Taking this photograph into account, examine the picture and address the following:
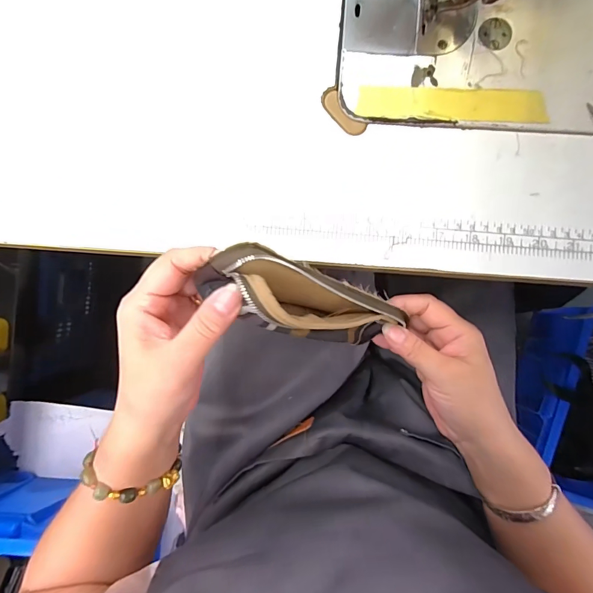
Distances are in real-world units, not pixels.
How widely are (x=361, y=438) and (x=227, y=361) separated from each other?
156 mm

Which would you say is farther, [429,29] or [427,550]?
[429,29]

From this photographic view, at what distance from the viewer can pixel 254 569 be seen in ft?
0.739

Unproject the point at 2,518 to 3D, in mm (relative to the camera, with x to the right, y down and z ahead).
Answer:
(-413, 311, 526)

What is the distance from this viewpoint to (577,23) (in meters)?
0.282

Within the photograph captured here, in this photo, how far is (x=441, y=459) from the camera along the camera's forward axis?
366 millimetres

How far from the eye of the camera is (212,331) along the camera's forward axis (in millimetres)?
224

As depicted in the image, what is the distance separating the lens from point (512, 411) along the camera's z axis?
0.464 m

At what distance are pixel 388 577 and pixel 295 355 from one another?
0.697 ft

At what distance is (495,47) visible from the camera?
28.6cm

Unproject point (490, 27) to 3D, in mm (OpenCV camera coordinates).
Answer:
(148, -205, 286)

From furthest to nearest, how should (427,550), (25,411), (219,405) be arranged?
(25,411) → (219,405) → (427,550)

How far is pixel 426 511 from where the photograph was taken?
0.910 ft

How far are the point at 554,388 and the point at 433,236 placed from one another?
0.588 metres

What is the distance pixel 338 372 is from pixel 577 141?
0.928ft

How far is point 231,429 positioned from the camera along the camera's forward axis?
395mm

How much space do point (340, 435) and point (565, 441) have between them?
0.627m

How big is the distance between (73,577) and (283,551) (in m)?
0.174

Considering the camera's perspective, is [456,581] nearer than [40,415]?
Yes

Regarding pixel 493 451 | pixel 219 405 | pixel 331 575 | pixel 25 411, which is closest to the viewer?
pixel 331 575

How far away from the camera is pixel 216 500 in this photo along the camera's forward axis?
374 mm

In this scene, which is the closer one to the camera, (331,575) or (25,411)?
(331,575)

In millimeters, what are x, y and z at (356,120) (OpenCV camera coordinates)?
(47, -137, 293)
